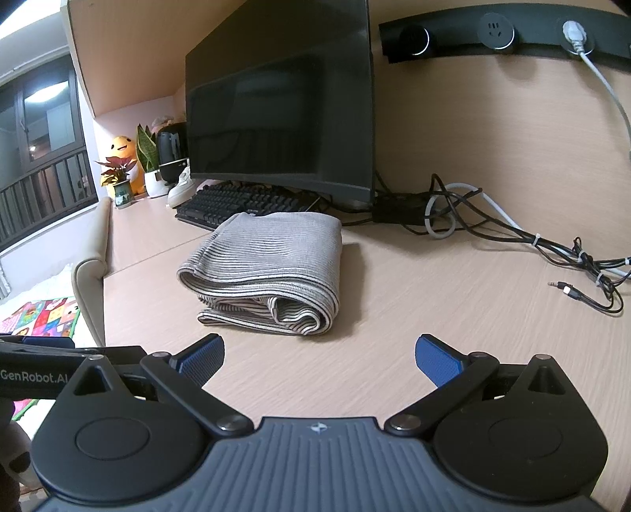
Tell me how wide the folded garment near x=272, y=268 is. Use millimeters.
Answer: 159 mm.
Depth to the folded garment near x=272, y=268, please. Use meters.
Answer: 0.275 m.
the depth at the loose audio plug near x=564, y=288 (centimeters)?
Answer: 26.5 cm.
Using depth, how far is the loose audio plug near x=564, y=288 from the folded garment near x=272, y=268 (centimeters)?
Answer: 34.1 cm.
